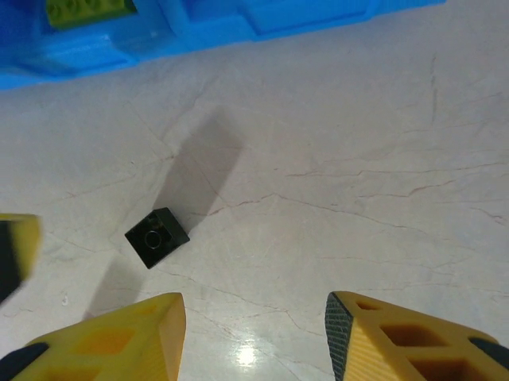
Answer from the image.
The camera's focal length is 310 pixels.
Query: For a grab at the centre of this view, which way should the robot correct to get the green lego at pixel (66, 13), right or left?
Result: Left
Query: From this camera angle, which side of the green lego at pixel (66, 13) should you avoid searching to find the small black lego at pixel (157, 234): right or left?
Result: Left
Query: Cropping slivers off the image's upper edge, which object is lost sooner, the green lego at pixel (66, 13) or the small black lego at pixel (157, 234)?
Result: The green lego
